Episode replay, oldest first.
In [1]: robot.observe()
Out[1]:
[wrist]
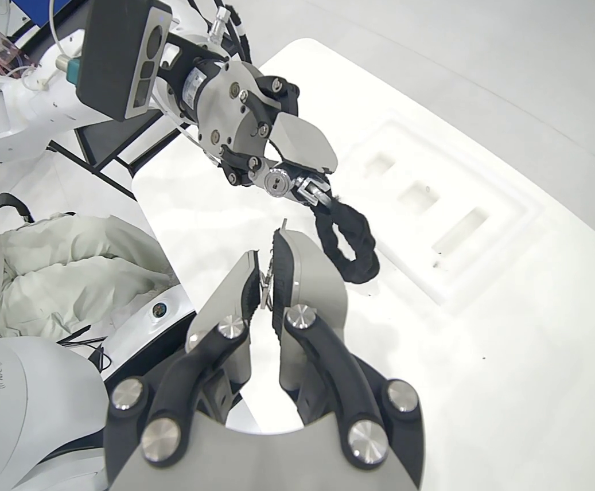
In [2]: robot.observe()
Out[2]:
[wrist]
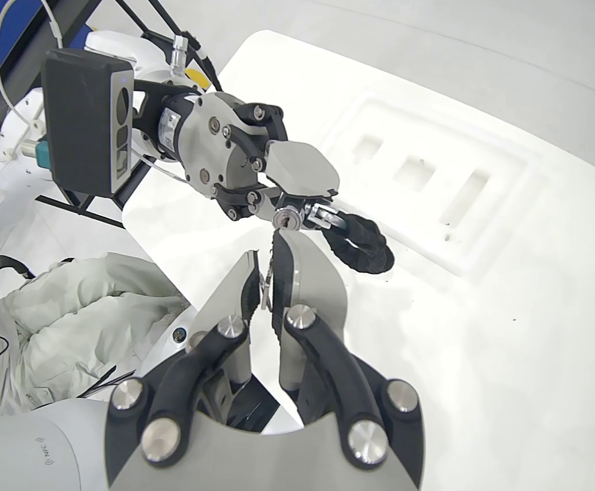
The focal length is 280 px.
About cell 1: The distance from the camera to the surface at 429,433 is 15.2 inches.
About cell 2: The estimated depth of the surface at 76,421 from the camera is 13.9 inches.
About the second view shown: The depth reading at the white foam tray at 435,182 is 17.4 inches.
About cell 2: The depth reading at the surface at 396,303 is 17.7 inches.
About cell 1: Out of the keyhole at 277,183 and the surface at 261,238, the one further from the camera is the surface at 261,238.
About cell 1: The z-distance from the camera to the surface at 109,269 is 30.3 inches.
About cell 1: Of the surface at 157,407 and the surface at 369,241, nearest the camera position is the surface at 157,407.
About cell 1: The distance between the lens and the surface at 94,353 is 32.6 inches.
